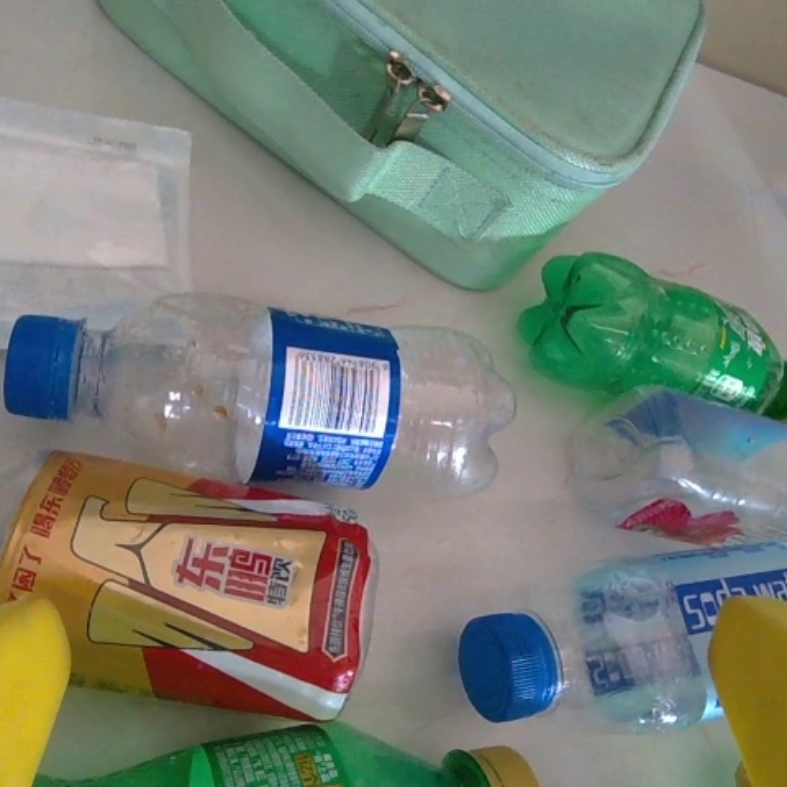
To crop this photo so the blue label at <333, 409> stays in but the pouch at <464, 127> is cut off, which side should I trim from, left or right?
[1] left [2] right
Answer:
2
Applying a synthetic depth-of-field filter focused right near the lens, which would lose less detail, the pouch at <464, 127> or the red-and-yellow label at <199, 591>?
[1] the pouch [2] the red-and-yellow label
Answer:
2
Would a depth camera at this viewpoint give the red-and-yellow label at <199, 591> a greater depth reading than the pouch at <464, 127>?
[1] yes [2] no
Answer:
2
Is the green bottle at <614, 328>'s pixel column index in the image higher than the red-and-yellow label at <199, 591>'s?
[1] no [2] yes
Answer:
2
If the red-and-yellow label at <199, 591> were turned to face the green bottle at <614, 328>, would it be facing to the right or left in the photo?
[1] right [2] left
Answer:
1
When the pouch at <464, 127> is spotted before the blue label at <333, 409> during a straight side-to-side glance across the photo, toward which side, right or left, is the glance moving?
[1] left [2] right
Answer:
1
